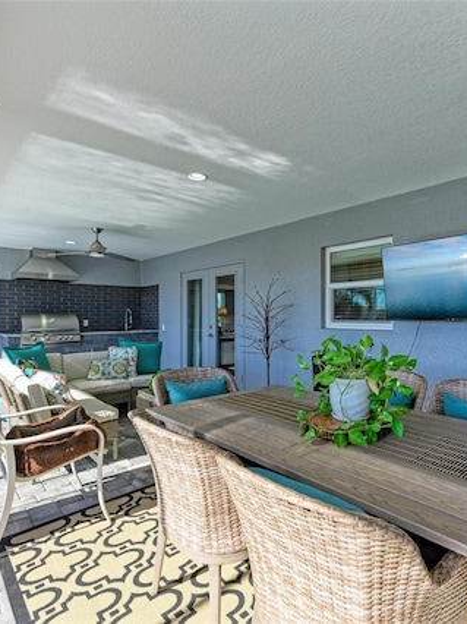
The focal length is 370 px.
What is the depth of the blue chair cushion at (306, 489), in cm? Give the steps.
Edge pixels: (247, 466), (364, 513)
Physical size ≈ 39.1 cm
Size in pixels = √((364 − 247)² + (513 − 466)²) = 126 px
Depth = focal length × physical size ÷ size in pixels = 370 × 39.1 ÷ 126 = 114.8 cm
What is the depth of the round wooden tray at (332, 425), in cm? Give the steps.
Edge pixels: (305, 414), (387, 435)
Physical size ≈ 36.2 cm
Size in pixels = √((387 − 305)² + (435 − 414)²) = 85 px
Depth = focal length × physical size ÷ size in pixels = 370 × 36.2 ÷ 85 = 157.6 cm
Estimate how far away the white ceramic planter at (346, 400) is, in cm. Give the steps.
Edge pixels: (349, 378), (349, 422)
Physical size ≈ 18.7 cm
Size in pixels = 422 − 378 = 44 px
Depth = focal length × physical size ÷ size in pixels = 370 × 18.7 ÷ 44 = 157.2 cm
